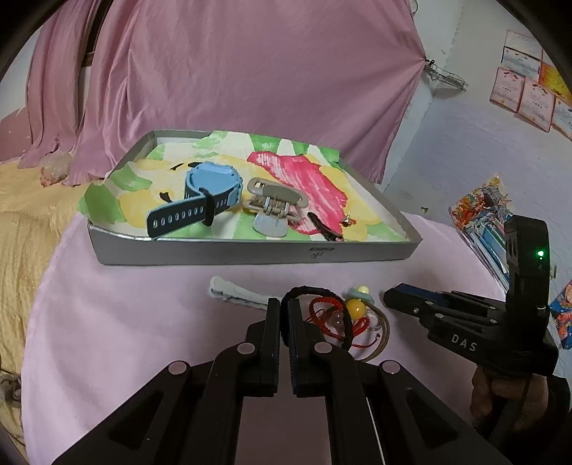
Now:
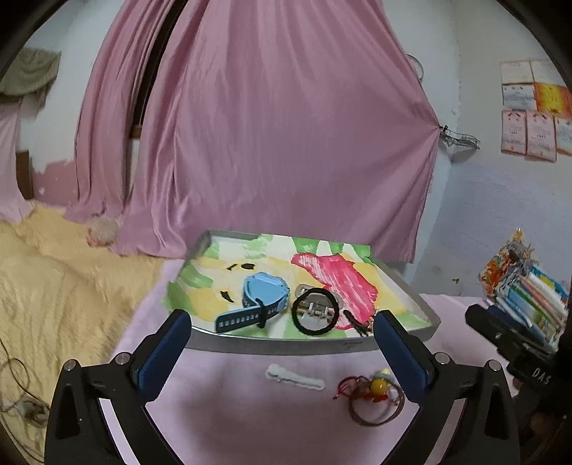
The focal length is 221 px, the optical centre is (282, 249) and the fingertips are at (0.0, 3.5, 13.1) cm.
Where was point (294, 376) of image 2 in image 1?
[245, 293]
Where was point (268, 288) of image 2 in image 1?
[216, 178]
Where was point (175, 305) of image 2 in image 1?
[96, 209]
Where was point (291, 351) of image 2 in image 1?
[242, 259]
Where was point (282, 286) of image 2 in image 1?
[234, 175]
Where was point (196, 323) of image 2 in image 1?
[125, 230]
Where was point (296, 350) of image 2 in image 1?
[249, 256]
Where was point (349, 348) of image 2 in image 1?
[316, 257]
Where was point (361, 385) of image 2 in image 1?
[334, 306]
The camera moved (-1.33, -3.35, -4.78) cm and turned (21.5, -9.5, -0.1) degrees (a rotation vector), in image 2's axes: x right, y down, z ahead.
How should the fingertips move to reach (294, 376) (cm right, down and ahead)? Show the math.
In image 1: (245, 293)
Lens distortion: too large to triangulate
Depth ≈ 18.2 cm
Right of the camera ≈ 1.1 cm
Down from the camera ≈ 11.9 cm
Offset = (right, down, depth) - fingertips = (1.1, 11.9, 18.2) - (0.0, 3.5, 13.1) = (1.1, 8.4, 5.1) cm
Between the fingers? no
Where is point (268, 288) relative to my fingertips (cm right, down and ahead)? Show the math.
In image 1: (216, 178)
Lens distortion: too large to triangulate
Depth ≈ 25.1 cm
Right of the camera = (x - centre x) × depth / focal length = (268 - 282) × 25.1 / 221 = -1.6 cm
Down from the camera = (y - centre y) × depth / focal length = (288 - 249) × 25.1 / 221 = 4.4 cm
Offset = (right, down, depth) - fingertips = (-1.6, 4.4, 25.1) - (0.0, 3.5, 13.1) = (-1.6, 0.9, 12.0) cm
Between the fingers? no
